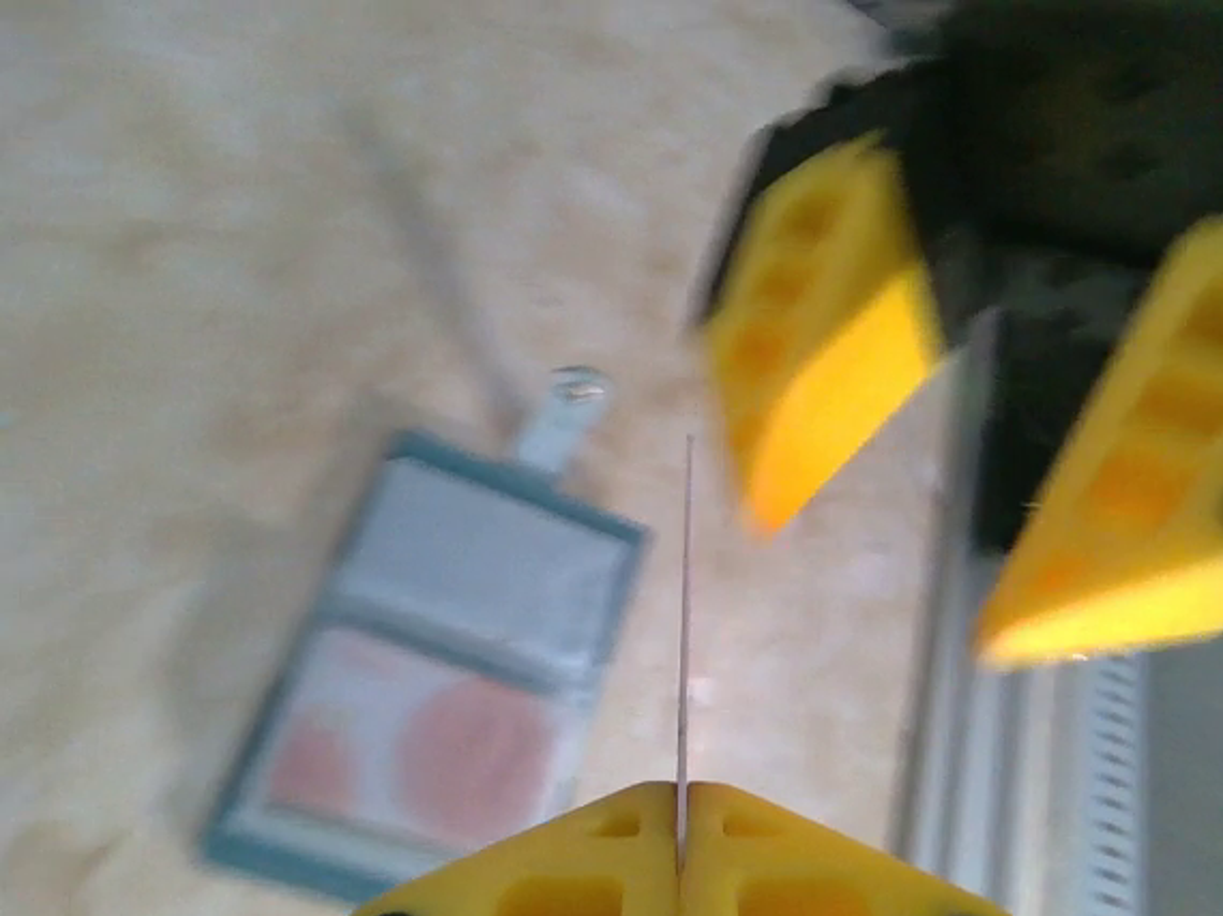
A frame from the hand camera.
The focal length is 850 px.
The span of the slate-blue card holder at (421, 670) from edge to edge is 10.5 cm.
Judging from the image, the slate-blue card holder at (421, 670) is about 20.0 cm long.
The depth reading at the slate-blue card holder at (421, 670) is 28.4 cm.
